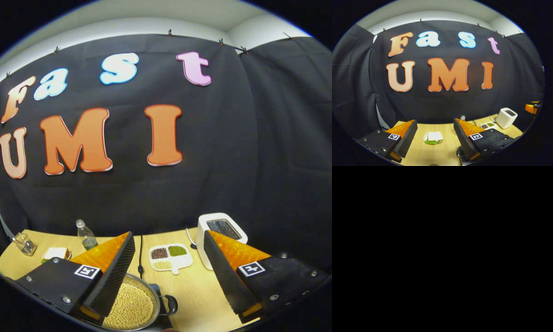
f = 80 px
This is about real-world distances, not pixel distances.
| d(the spot at (414, 108), the spot at (450, 102)) | 29 centimeters |
| camera depth of the spot at (488, 110) | 57 centimeters |
| camera-to-spot at (442, 39) distance | 44 centimeters |
| the spot at (380, 105) camera range | 50 centimeters |
| depth to the spot at (417, 58) | 45 centimeters |
